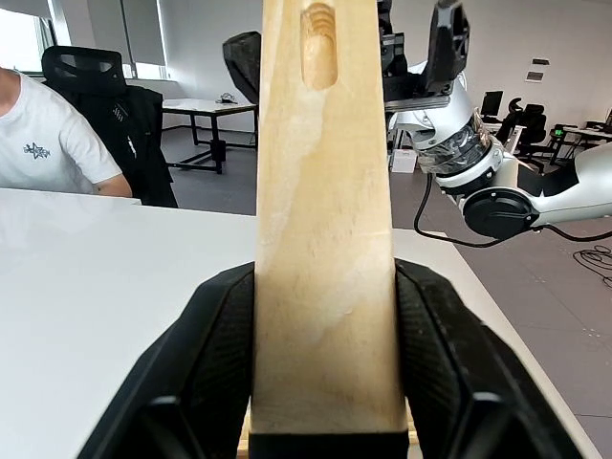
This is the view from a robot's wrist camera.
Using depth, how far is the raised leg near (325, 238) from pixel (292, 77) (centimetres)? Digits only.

5.1

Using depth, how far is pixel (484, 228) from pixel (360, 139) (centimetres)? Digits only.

31.0

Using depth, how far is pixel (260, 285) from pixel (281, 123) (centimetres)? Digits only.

4.8

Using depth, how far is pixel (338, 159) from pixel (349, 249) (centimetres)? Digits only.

2.7

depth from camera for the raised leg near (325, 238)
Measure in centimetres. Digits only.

8.0

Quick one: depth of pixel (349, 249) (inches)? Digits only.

3.1

